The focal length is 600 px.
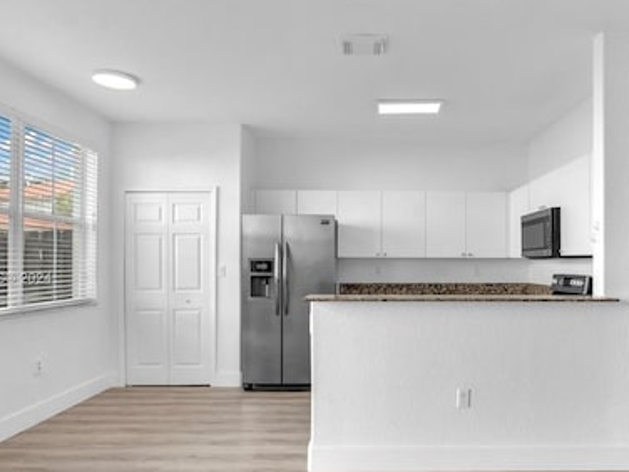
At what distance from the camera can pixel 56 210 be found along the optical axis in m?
5.15

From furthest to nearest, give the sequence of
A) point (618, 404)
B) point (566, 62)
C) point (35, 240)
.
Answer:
1. point (35, 240)
2. point (566, 62)
3. point (618, 404)

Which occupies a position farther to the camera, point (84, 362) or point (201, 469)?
point (84, 362)

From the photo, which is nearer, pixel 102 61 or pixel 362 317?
pixel 362 317

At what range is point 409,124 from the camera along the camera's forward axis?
5.86 metres

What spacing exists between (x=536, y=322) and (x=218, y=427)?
2.45 metres

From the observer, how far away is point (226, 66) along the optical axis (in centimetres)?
429

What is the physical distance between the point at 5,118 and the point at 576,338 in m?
4.06

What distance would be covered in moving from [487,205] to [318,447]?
144 inches

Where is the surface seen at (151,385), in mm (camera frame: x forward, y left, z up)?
(5986, 1593, -1488)

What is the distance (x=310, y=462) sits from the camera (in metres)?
3.37

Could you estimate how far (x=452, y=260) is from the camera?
642 centimetres

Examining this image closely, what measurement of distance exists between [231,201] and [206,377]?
1759 mm

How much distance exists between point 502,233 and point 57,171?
4.20 m

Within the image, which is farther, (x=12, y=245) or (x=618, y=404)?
(x=12, y=245)

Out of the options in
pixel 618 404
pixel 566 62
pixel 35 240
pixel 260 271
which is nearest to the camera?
pixel 618 404

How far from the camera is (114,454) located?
3828 millimetres

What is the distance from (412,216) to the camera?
20.4 ft

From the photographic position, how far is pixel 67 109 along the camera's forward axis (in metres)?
5.25

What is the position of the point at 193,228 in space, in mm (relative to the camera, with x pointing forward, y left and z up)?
(6075, 1180, 61)

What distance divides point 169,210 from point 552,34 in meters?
3.95

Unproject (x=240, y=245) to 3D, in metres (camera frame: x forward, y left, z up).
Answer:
(5.99, 0.72, -0.10)

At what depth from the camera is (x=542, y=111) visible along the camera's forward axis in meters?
5.22
